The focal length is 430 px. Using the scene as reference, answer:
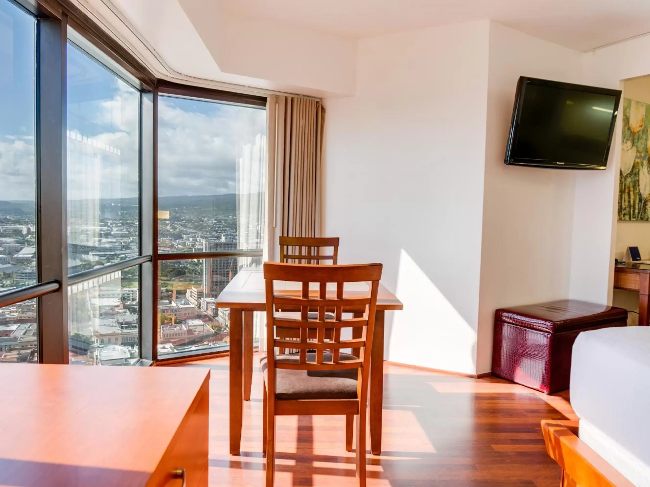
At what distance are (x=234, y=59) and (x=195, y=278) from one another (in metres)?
1.77

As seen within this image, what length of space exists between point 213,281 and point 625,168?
3810 millimetres

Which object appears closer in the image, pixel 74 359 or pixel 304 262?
pixel 74 359

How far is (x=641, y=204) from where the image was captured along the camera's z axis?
4198 millimetres

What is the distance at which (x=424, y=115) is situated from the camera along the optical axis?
11.6 ft

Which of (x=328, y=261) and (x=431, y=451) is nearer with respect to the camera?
(x=431, y=451)

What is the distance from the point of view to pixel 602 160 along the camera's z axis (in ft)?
11.7

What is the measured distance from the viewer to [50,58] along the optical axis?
78.0 inches

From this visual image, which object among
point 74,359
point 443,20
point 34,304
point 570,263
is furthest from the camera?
point 570,263

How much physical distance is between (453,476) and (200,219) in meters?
2.62

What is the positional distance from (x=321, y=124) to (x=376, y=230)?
3.55ft

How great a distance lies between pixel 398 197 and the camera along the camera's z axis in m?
3.65

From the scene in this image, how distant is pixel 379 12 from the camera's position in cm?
317

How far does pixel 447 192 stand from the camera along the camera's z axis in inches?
137

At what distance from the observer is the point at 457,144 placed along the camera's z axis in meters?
3.42

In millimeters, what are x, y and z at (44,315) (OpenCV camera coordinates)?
(-1326, 343, 2012)

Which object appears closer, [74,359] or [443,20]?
[74,359]

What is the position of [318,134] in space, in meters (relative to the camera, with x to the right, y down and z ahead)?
(-0.06, -0.97, 3.88)

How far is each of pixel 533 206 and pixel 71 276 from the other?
133 inches

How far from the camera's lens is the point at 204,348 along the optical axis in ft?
12.1

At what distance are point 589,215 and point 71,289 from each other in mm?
3936

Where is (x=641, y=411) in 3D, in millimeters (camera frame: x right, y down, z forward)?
(839, 446, 1177)

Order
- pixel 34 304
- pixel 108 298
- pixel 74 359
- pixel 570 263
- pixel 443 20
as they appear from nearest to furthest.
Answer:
pixel 34 304 → pixel 74 359 → pixel 108 298 → pixel 443 20 → pixel 570 263
